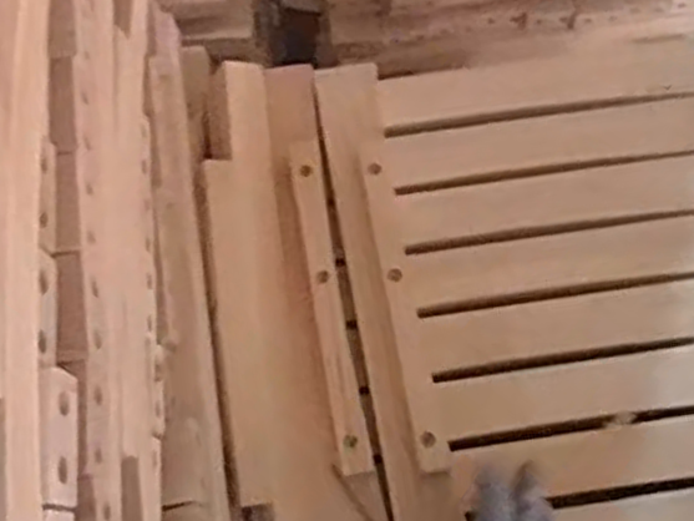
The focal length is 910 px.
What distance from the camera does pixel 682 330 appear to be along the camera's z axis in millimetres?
633

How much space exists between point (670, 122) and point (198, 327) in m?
0.38

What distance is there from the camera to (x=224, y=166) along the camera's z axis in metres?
0.62

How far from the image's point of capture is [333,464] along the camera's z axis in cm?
58.3

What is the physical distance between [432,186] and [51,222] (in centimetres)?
33.9

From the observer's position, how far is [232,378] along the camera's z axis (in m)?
0.59

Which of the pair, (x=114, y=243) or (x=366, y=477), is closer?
(x=114, y=243)

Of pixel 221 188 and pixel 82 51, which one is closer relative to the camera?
pixel 82 51

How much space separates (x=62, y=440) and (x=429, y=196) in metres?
0.37

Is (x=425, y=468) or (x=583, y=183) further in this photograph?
(x=583, y=183)

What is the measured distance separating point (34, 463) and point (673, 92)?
1.843ft

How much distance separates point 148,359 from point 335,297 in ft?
0.51

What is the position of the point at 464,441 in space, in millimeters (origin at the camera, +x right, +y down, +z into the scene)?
(76, 118, 586)

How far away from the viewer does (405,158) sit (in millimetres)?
663

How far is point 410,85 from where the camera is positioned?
694 mm

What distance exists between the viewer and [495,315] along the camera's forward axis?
632mm

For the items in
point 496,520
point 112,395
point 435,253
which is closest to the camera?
point 112,395

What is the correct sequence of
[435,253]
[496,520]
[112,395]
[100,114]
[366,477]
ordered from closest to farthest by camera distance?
[112,395]
[100,114]
[496,520]
[366,477]
[435,253]

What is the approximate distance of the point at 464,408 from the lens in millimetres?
601

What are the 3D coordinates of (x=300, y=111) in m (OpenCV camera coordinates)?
(-0.033, -0.107, 0.655)

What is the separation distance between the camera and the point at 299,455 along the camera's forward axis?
0.58m

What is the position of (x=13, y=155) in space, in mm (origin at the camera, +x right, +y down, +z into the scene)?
(-116, -37, 322)

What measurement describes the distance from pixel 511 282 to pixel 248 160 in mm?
202
